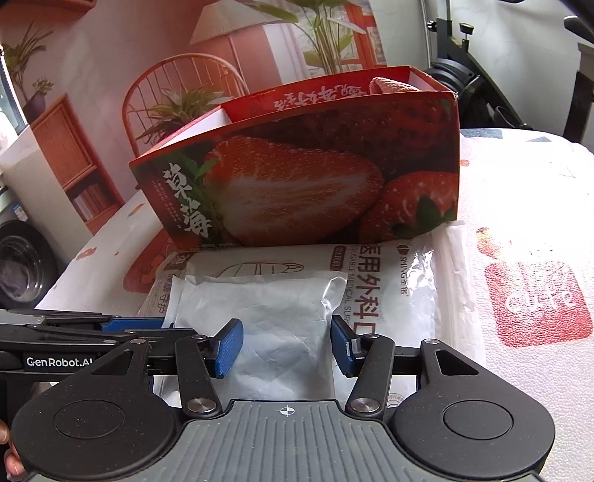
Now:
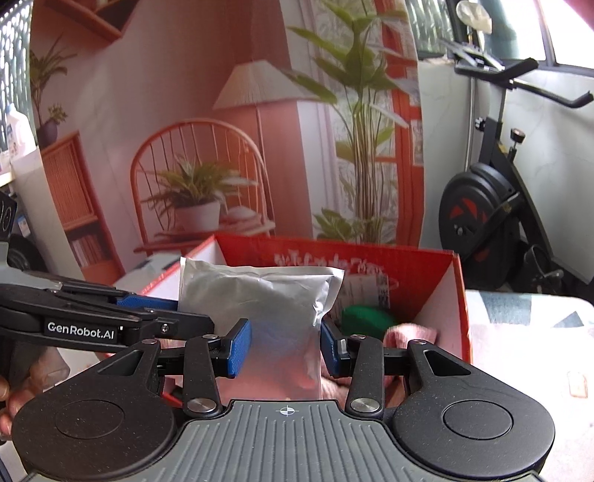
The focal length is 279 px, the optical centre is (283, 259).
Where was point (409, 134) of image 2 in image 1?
[367, 38]
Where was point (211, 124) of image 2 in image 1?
[191, 56]
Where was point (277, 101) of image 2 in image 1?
[246, 28]
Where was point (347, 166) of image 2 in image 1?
[317, 71]
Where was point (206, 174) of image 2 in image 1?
[193, 100]
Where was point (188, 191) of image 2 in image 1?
[179, 118]
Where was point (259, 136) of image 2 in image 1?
[235, 59]
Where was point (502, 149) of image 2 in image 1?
[456, 42]
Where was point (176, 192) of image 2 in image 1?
[168, 121]
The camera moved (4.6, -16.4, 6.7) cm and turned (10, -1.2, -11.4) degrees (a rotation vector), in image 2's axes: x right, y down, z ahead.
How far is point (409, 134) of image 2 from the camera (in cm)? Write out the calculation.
Match in image 1: (367, 38)
Lens distortion: too large to triangulate
Depth by eye ≈ 72.1 cm
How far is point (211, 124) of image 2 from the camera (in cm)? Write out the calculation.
Match in image 1: (191, 56)
Lens distortion: too large to triangulate
Depth by eye ≈ 68.0 cm
